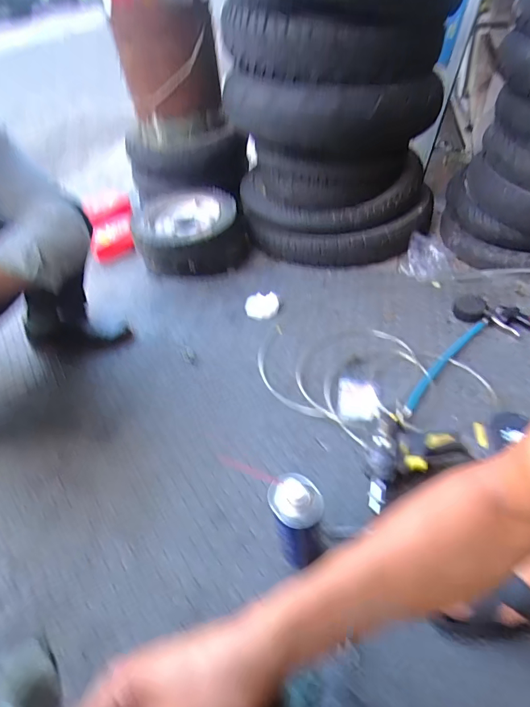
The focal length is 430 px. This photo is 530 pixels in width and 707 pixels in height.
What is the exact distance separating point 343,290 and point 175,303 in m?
0.449

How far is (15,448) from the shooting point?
85.6cm

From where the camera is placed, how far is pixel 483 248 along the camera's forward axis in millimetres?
1115

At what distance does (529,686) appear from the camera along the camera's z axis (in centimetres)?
53.2

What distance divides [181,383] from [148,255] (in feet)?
1.462

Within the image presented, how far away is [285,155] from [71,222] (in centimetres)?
72.6

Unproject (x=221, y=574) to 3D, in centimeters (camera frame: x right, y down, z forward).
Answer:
(-6.7, 33.8, 65.5)

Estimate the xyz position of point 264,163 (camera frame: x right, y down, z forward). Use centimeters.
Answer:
(-0.1, -56.2, 126.5)

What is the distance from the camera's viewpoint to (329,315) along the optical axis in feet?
3.554

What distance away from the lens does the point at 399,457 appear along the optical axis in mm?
705

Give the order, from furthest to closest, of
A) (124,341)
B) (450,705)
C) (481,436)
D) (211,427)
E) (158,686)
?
(124,341)
(211,427)
(481,436)
(450,705)
(158,686)

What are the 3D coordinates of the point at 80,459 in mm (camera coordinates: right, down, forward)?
(-358, 205, 828)

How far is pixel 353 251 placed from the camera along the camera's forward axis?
1226mm

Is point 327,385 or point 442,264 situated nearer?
point 327,385

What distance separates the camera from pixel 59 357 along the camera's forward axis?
3.487ft

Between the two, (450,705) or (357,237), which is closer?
(450,705)

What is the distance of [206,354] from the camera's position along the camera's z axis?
103.4 cm

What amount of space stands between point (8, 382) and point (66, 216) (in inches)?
22.98

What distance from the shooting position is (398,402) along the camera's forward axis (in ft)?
2.749

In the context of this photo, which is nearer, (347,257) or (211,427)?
(211,427)

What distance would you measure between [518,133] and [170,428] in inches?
41.99

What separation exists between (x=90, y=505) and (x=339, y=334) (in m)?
0.641

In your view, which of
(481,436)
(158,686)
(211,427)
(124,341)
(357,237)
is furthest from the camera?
(357,237)
